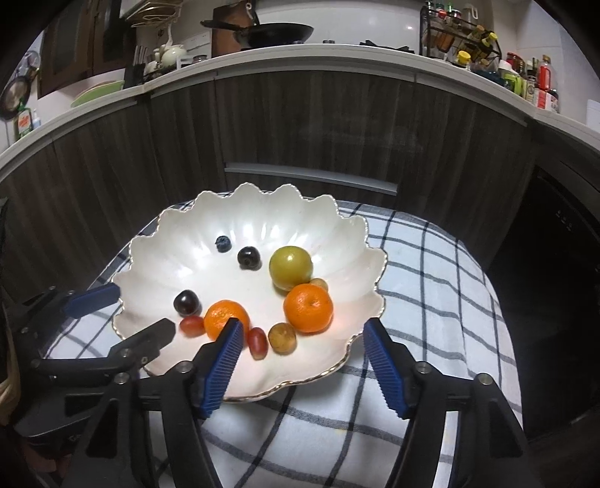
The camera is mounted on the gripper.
The way the tan longan located at column 282, row 338 must go, vertically in the frame, to land at the blueberry located at column 223, row 243 is up.
the depth move for the blueberry located at column 223, row 243 to reach the tan longan located at column 282, row 338, relative to the camera, is closer
The way the white scalloped bowl located at column 337, row 240 must go, vertically in the frame, to land at the tan longan located at column 282, row 338 is down.
The horizontal direction the white scalloped bowl located at column 337, row 240 must move in the image to reach the blueberry located at column 223, row 243 is left.
The green plum located at column 290, row 266 reaches the cherry located at column 249, row 257 after moving, by the camera's directions, 53 mm left, 9 mm up and 40 mm forward.
